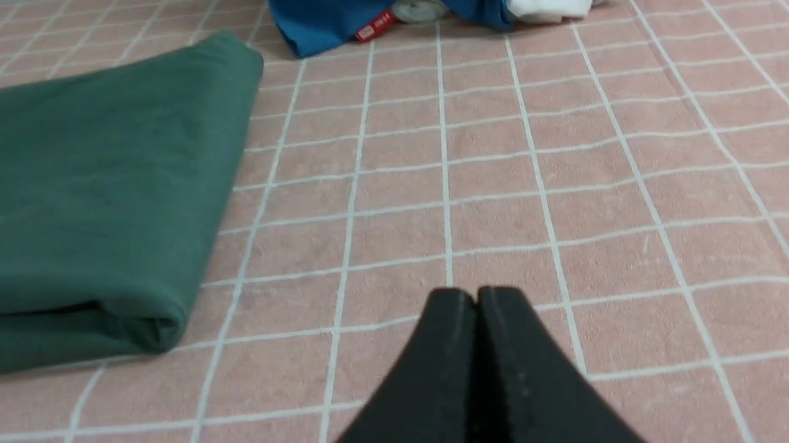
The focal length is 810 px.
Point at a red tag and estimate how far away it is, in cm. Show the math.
Location: (386, 18)
Opposite edges: (359, 40), (393, 13)
Apparent span = √((393 − 359)² + (40 − 13)²) = 43 px
Physical span ≈ 3.2 cm
Distance = focal length × physical span / apparent span = 810 × 3.2 / 43 = 60.3 cm
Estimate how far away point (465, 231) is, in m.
0.39
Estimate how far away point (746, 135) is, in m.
0.43
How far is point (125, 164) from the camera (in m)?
0.40
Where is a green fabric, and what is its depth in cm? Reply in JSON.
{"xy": [45, 187], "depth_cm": 39.2}
